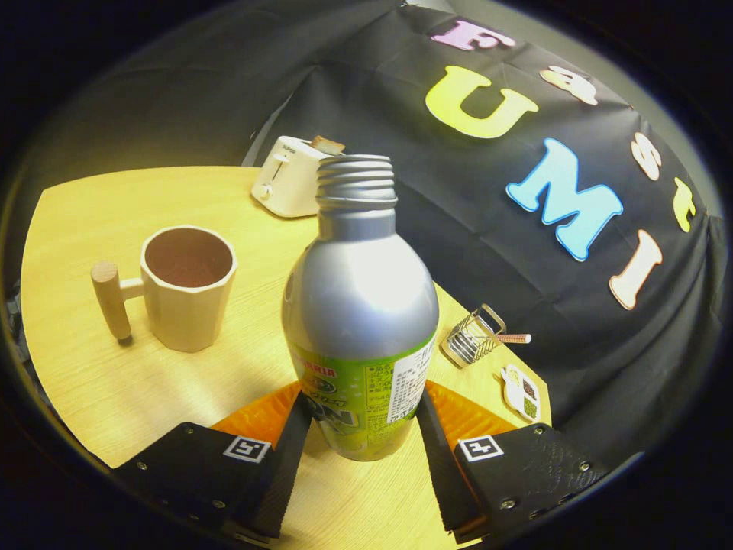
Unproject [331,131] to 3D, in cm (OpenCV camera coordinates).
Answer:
(-12.1, -58.8, 74.3)

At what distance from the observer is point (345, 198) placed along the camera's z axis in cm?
7.5

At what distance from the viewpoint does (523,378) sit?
0.431 m

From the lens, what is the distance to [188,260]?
20.9cm

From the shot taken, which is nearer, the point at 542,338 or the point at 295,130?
the point at 542,338

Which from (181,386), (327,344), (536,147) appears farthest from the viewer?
(536,147)

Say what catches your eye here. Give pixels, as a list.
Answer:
- wooden table (92, 367)

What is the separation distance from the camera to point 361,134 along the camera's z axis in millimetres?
706

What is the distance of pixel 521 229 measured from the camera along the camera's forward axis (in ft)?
1.916

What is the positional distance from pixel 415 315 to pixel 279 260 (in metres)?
0.356

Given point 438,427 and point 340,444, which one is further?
point 340,444

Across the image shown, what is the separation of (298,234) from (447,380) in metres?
0.418

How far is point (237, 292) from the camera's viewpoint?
296 mm

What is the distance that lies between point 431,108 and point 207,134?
780mm

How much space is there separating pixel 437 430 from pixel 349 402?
4.2 cm

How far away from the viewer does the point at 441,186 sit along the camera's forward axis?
2.140 ft

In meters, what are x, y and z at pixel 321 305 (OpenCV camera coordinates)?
(-0.014, 0.011, 0.076)

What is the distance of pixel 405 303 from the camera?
7.9 centimetres
